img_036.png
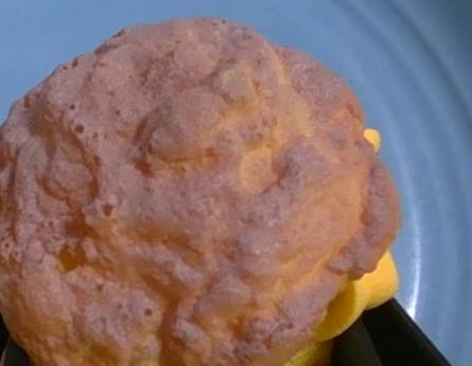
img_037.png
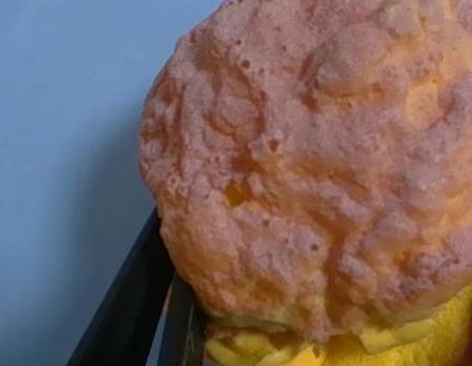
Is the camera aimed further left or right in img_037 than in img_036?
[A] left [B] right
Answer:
[A] left
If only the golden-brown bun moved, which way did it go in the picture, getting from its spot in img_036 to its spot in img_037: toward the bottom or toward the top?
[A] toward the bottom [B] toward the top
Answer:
[B] toward the top
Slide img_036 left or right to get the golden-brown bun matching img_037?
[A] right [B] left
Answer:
[A] right
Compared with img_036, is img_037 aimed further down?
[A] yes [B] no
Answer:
[A] yes
